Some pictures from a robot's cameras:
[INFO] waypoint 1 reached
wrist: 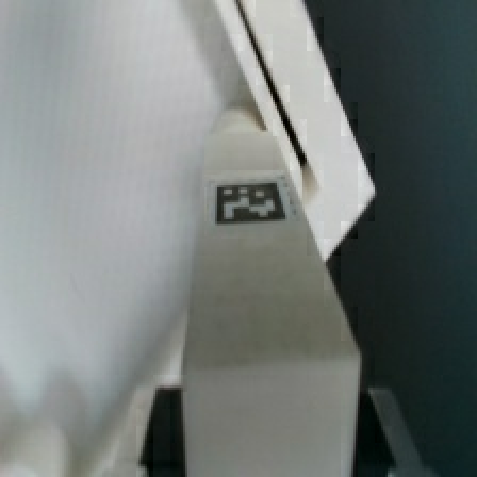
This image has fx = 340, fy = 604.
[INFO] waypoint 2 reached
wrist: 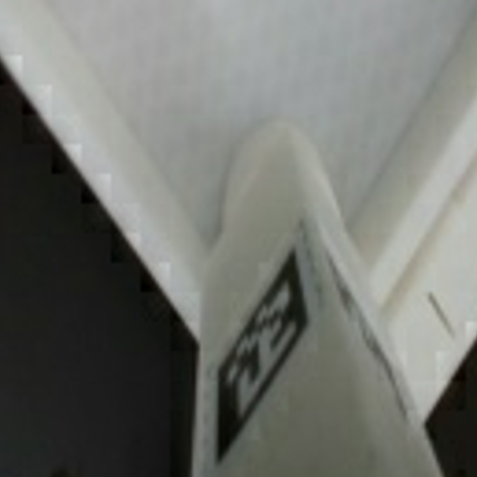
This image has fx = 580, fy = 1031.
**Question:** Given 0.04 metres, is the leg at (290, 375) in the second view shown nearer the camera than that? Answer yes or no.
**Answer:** no

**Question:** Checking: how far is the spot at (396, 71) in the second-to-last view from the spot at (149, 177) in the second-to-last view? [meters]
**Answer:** 0.139 metres

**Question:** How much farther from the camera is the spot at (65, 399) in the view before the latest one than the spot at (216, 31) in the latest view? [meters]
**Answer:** 0.037 metres

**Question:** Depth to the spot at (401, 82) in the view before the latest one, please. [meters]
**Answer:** 0.185 metres

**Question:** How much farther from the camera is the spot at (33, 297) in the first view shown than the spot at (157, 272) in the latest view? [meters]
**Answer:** 0.032 metres

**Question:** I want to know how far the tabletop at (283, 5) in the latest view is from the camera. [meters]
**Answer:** 0.170 metres

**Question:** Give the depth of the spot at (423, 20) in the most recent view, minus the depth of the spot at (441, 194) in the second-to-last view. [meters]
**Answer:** -0.029 metres

